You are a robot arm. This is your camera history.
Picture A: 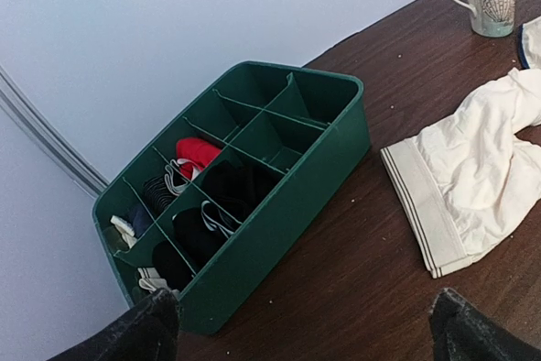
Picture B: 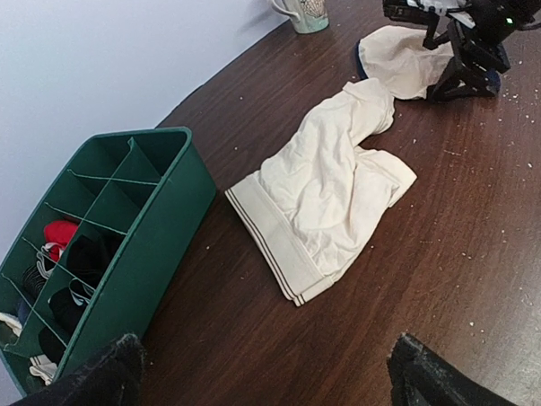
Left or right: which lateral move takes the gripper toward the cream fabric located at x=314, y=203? right
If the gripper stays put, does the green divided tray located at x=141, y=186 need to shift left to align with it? nope
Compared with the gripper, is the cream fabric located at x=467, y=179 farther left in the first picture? nope
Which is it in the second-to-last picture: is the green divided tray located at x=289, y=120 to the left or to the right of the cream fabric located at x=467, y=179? left
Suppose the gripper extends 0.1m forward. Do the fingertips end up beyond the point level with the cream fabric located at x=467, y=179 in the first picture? nope
